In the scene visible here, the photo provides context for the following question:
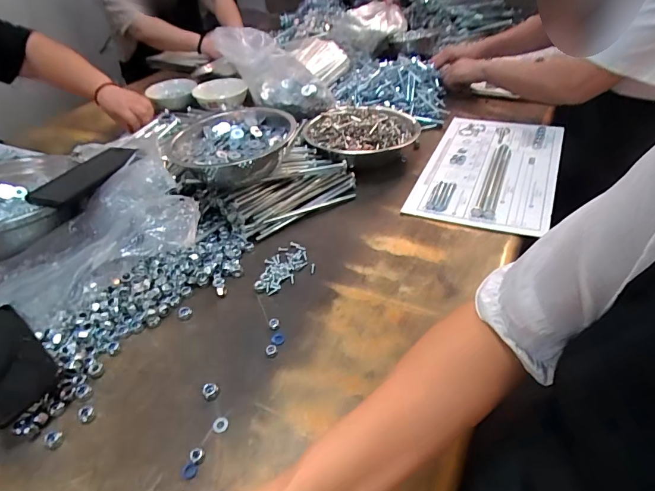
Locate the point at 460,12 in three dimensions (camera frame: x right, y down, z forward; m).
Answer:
(0.480, -0.841, 1.480)

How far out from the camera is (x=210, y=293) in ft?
1.94

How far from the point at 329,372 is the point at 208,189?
410 millimetres

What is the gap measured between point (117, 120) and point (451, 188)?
0.78m

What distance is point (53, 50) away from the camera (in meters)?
0.97

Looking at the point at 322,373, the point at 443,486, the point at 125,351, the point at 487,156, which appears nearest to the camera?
the point at 443,486

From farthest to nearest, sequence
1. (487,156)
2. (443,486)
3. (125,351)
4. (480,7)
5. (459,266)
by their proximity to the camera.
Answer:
(480,7), (487,156), (459,266), (125,351), (443,486)

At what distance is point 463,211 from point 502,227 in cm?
6.8

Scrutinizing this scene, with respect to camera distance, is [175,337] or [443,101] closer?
[175,337]

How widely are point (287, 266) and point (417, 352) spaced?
0.31 meters

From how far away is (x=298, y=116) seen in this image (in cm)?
88.2

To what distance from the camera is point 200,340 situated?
534mm

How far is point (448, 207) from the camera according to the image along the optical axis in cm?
69.8

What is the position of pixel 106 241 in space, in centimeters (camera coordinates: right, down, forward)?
(-31.6, -0.6, 58.8)

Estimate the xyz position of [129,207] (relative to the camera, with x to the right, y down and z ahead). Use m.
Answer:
(-0.284, -0.055, 0.591)

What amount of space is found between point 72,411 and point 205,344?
0.521ft

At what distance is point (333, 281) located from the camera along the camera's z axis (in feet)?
1.97

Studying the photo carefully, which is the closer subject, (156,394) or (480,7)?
(156,394)

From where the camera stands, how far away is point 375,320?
0.54 metres

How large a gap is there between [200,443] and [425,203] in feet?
1.63

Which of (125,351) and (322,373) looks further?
(125,351)

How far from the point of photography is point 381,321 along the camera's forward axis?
21.03 inches

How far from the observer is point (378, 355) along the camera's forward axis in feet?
1.61
